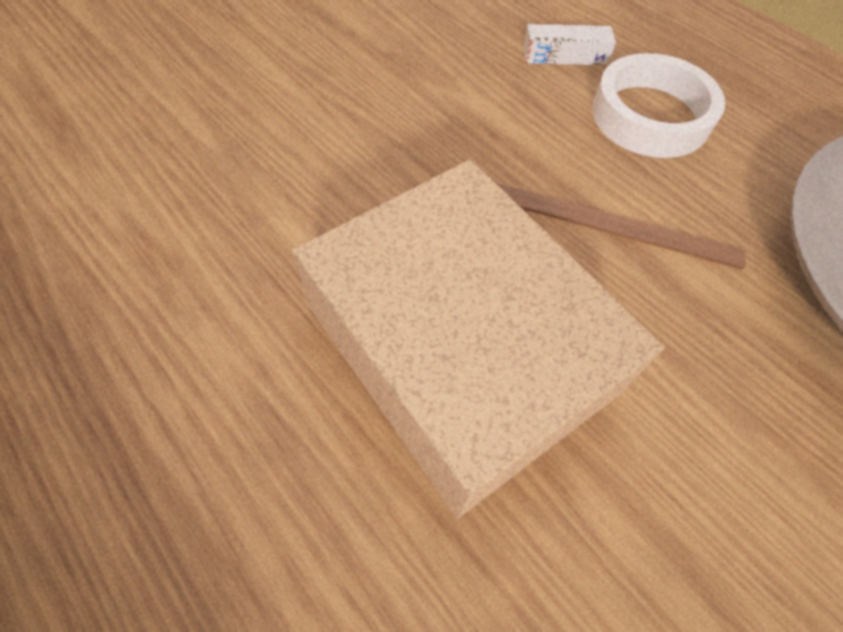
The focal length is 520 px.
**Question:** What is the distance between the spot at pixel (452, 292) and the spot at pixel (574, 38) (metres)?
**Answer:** 0.31 meters

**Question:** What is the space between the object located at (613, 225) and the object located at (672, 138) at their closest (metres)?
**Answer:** 0.07 meters

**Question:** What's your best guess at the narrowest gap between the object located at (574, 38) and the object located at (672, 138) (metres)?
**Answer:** 0.02 meters

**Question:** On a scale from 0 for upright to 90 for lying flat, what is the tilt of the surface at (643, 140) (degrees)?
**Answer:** 0°

